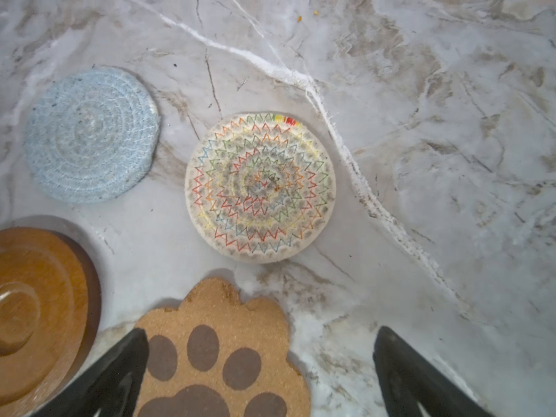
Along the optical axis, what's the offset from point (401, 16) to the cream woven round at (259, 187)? -40 mm
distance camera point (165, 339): 141 mm
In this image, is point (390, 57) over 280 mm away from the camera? nope
